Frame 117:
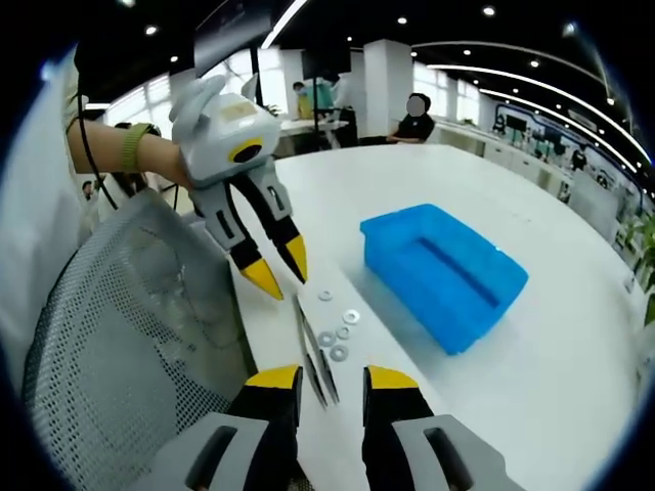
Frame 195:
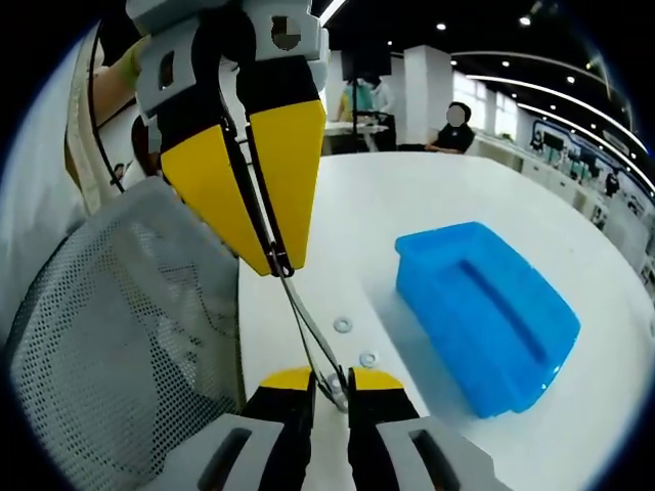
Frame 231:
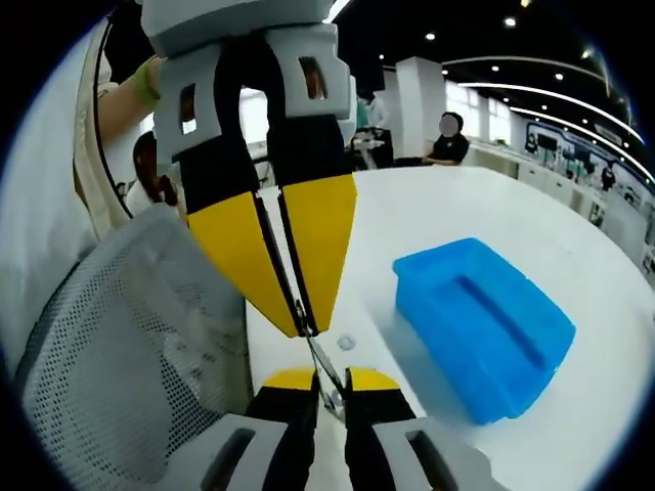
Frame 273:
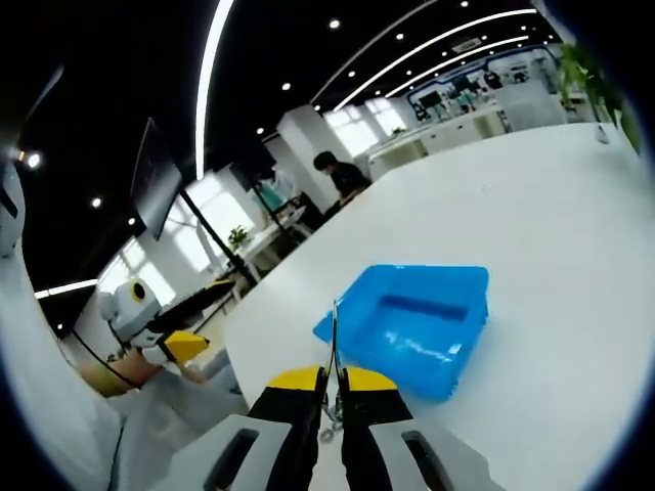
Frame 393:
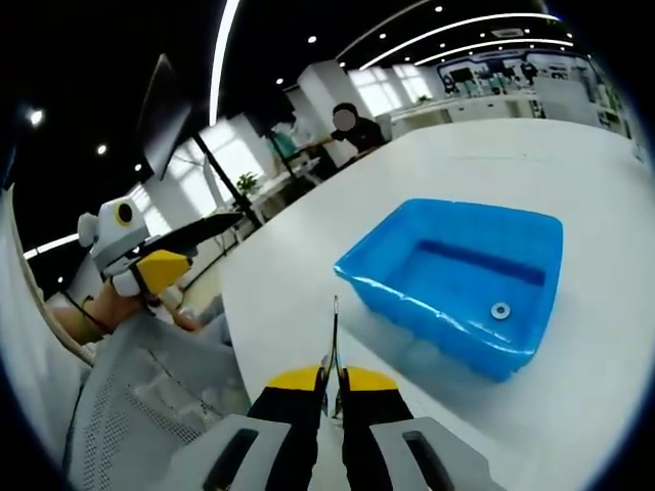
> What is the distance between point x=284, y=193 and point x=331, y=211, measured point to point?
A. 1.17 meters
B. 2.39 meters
B. 2.39 meters
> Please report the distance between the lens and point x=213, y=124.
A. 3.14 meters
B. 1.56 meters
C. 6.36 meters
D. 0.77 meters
A. 3.14 meters
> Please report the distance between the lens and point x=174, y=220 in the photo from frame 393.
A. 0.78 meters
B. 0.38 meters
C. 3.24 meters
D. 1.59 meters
C. 3.24 meters
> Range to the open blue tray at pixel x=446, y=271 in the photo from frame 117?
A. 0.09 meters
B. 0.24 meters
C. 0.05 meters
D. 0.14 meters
B. 0.24 meters
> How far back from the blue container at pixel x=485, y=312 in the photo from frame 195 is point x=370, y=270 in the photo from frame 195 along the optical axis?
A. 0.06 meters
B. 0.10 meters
A. 0.06 meters
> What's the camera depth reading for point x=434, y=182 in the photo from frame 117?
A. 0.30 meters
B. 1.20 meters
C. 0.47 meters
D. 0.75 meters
C. 0.47 meters
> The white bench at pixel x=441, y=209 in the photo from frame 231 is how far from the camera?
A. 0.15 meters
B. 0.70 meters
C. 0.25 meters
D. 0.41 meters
D. 0.41 meters
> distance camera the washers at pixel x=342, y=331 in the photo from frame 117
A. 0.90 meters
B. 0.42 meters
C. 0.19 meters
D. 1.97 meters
C. 0.19 meters
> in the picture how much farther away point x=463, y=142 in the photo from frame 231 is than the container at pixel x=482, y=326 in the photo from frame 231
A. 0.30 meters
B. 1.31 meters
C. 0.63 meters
B. 1.31 meters
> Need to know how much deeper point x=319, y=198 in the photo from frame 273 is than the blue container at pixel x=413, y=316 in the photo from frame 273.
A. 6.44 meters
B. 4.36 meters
B. 4.36 meters
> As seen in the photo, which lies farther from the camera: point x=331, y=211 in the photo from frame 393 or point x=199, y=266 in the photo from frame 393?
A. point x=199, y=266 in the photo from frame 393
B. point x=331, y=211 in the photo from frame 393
A. point x=199, y=266 in the photo from frame 393
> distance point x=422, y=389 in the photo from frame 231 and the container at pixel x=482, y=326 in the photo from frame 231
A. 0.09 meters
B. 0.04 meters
A. 0.09 meters
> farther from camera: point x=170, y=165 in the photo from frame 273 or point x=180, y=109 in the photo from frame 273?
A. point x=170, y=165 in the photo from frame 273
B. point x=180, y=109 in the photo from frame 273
B. point x=180, y=109 in the photo from frame 273
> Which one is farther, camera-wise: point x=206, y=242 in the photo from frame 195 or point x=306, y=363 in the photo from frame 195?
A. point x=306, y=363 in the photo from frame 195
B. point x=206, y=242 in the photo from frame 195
B. point x=206, y=242 in the photo from frame 195
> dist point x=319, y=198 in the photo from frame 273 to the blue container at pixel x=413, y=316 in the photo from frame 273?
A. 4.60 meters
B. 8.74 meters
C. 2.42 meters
A. 4.60 meters
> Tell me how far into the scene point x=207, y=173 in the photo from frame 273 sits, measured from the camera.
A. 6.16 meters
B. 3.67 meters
B. 3.67 meters
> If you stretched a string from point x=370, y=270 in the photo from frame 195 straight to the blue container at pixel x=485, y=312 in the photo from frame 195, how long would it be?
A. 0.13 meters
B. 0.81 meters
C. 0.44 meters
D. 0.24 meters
A. 0.13 meters
